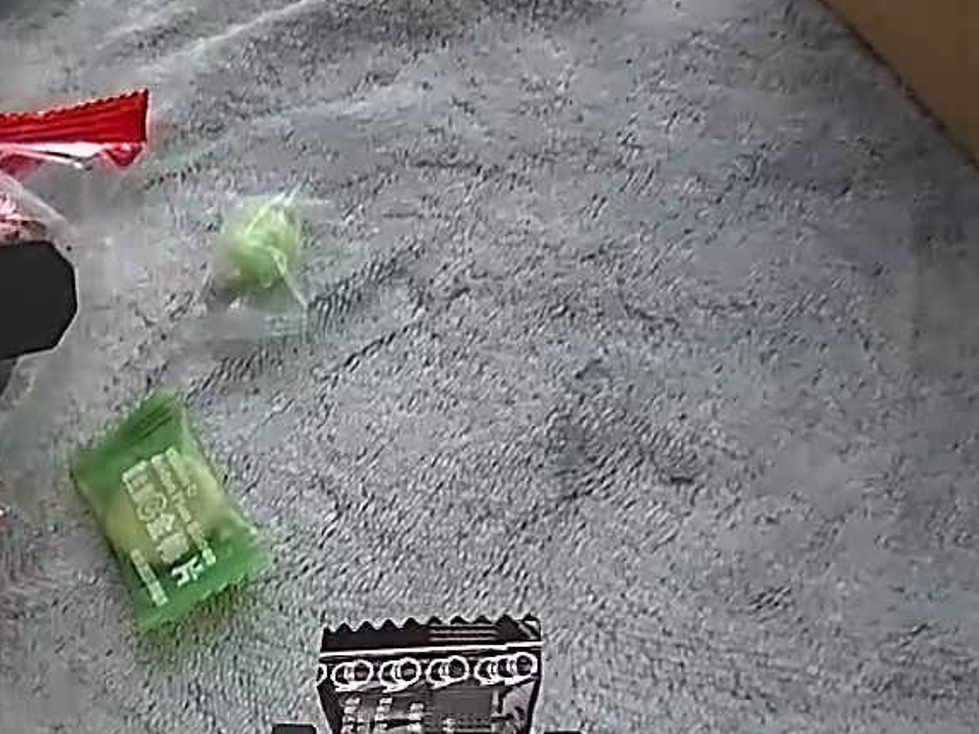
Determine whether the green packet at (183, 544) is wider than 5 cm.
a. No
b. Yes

a. No

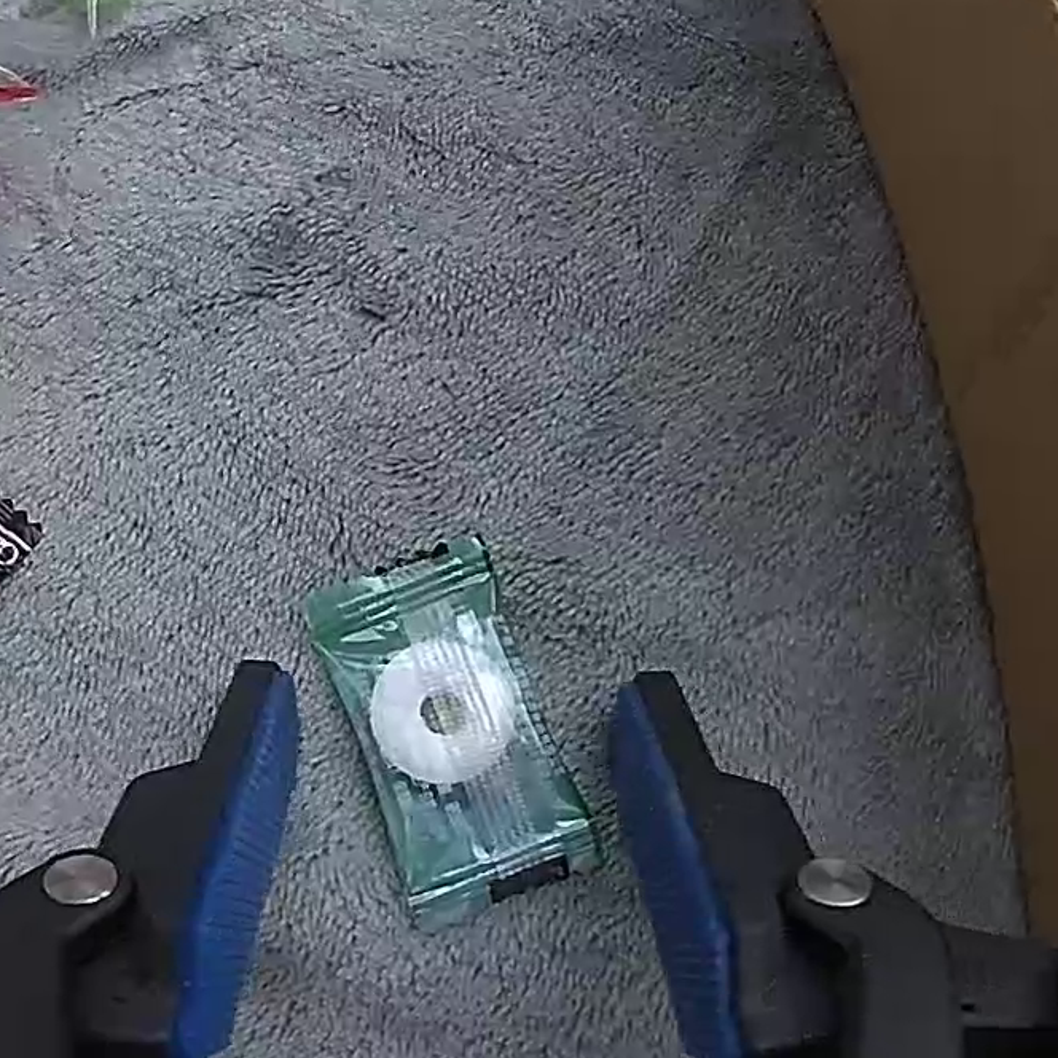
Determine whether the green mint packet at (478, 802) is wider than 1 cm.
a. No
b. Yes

b. Yes

